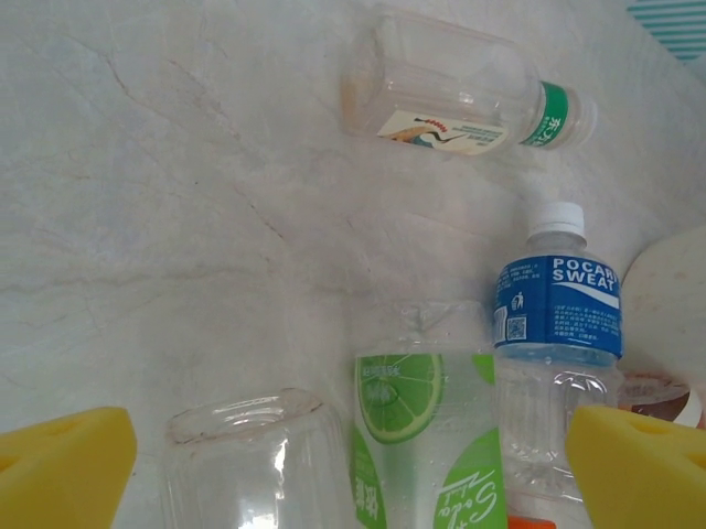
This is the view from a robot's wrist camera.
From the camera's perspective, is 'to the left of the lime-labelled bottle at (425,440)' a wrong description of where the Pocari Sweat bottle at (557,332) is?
yes
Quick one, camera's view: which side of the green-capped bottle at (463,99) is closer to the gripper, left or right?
left
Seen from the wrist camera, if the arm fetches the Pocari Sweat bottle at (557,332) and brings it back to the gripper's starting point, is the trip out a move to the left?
no
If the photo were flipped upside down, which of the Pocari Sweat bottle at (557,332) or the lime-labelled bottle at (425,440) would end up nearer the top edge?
the lime-labelled bottle
